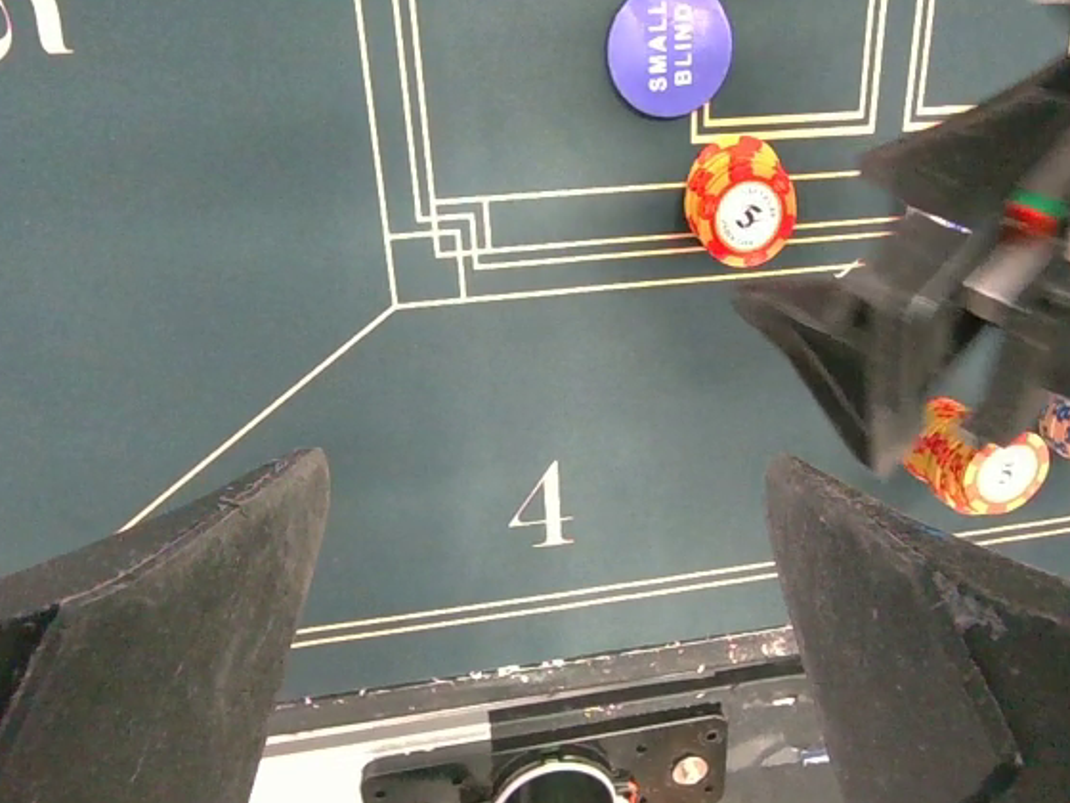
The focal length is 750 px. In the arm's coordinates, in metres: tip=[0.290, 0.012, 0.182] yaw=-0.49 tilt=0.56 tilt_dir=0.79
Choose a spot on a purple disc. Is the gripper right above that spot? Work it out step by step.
Purple disc: at (671, 37)
Going straight down, the gripper lands at: (475, 289)
Offset right in the image ≈ 0.075 m
Offset up in the image ≈ 0.095 m
Image right, in the arm's axes = (cos(yaw), sin(yaw)) = (cos(-0.49), sin(-0.49)) = (0.882, -0.471)
Image up, in the arm's axes = (-sin(yaw), cos(yaw)) = (0.471, 0.882)
Move = offset right × image right + offset up × image up = 0.075 × (0.882, -0.471) + 0.095 × (0.471, 0.882) = (0.111, 0.048) m
Goal = tip + move = (0.290, 0.012) + (0.111, 0.048) = (0.401, 0.060) m
Distance to move = √(0.111² + 0.048²) = 0.121 m
Lined up (within 0.02 m)? 0.121 ≥ 0.02, so no
